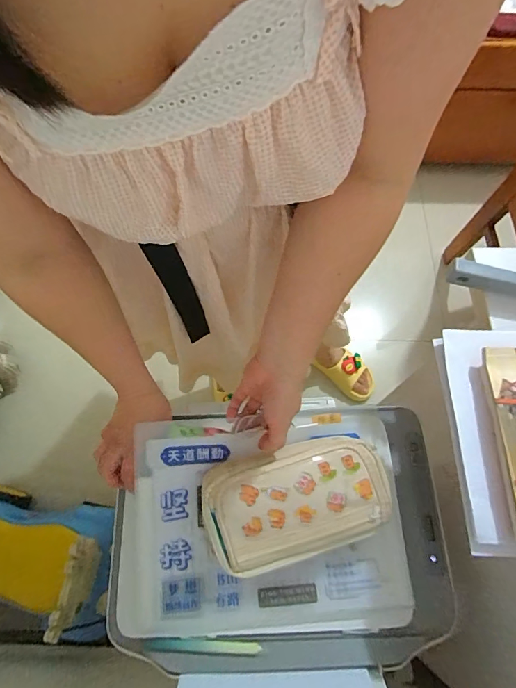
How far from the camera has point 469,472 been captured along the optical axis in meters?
0.380

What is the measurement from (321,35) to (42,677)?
6.449ft

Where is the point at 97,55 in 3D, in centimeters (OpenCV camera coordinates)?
(-8.0, -14.4, 19.8)

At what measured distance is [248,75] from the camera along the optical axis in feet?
0.664

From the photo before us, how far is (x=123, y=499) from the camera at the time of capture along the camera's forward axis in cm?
52.4

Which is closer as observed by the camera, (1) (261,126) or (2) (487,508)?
(1) (261,126)

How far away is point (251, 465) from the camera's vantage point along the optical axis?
45.7cm

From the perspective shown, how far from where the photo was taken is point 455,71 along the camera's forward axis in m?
0.239

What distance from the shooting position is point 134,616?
0.466 metres

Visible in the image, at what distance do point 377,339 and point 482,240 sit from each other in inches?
28.88

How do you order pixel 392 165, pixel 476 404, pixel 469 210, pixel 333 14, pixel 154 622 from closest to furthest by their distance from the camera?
pixel 333 14
pixel 392 165
pixel 476 404
pixel 154 622
pixel 469 210

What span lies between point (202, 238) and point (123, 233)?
111 millimetres

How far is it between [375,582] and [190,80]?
20.71 inches

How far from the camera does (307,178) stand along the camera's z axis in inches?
10.41

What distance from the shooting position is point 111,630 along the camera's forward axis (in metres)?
0.476

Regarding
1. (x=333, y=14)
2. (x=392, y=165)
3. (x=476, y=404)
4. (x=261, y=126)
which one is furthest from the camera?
(x=476, y=404)

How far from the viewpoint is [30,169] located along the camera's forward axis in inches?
9.86

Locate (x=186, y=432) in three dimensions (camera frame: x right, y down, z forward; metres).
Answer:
(-0.088, 0.109, 0.485)

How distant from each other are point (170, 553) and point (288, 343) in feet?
0.992

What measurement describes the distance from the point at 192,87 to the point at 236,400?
35.3cm

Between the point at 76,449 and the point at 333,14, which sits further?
the point at 76,449

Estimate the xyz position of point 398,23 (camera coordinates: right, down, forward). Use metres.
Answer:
(0.074, -0.168, 0.208)

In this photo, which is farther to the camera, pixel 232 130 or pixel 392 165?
pixel 392 165
